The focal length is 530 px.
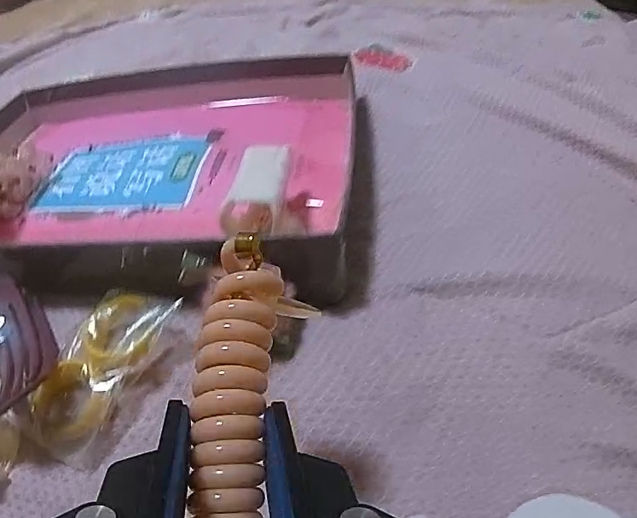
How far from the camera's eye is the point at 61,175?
1.142 feet

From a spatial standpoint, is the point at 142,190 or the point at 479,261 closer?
the point at 479,261

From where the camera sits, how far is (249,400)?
0.363ft

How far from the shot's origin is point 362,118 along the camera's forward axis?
36.7cm

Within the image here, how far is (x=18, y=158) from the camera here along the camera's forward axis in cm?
32.1

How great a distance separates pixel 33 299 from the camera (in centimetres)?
24.2

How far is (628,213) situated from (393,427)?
201 millimetres

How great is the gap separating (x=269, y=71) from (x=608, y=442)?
34.7cm

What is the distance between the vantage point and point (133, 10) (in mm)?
758

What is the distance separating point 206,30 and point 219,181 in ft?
1.073

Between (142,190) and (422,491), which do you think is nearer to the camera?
(422,491)

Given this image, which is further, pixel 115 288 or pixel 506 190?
pixel 506 190

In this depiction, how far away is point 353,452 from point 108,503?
12.1 centimetres

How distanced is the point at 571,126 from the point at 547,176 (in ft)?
0.240

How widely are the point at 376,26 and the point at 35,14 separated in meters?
0.857

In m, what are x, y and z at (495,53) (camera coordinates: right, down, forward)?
(0.176, -0.195, 0.456)

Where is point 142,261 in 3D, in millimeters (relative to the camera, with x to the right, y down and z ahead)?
(-81, 1, 232)

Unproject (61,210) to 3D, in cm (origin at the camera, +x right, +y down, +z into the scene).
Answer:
(-16.7, -3.4, 31.4)

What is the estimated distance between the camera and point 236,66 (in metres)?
0.398

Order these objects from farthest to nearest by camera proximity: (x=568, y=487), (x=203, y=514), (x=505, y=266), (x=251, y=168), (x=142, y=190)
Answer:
1. (x=142, y=190)
2. (x=251, y=168)
3. (x=505, y=266)
4. (x=568, y=487)
5. (x=203, y=514)

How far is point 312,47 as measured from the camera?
489 millimetres

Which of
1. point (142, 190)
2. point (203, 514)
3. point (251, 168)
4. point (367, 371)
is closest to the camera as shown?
point (203, 514)

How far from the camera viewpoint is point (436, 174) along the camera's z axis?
30.8 cm
